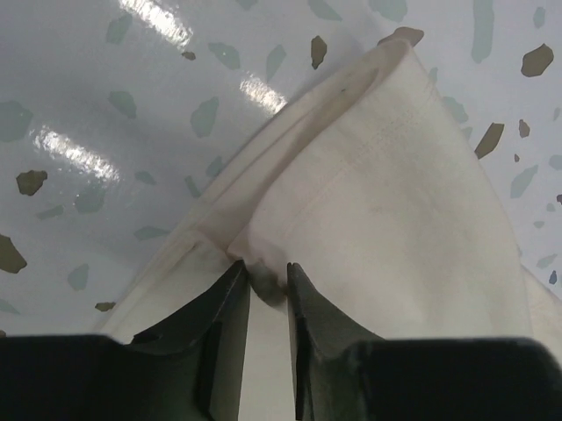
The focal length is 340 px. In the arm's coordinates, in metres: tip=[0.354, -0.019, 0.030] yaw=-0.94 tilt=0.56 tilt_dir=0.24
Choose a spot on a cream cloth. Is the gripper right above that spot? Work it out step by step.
Cream cloth: pixel (362, 186)
Going straight down, the gripper lands at: (262, 256)
Gap right in the picture ≈ 0.050 m
Gap up in the picture ≈ 0.031 m
Picture right, in the arm's axes = (cos(yaw), sin(yaw)) = (cos(-0.94), sin(-0.94)) = (0.590, -0.808)
Picture up, in the arm's axes = (-sin(yaw), cos(yaw)) = (0.808, 0.590)
Move = gap right × picture right + gap up × picture up = 0.050 × (0.590, -0.808) + 0.031 × (0.808, 0.590) = (0.055, -0.022) m
New position = tip + move = (0.354, -0.019) + (0.055, -0.022) = (0.409, -0.041) m
Distance to move = √(0.055² + (-0.022)²) = 0.059 m
Lined up (within 0.02 m)? 0.059 ≥ 0.02, so no
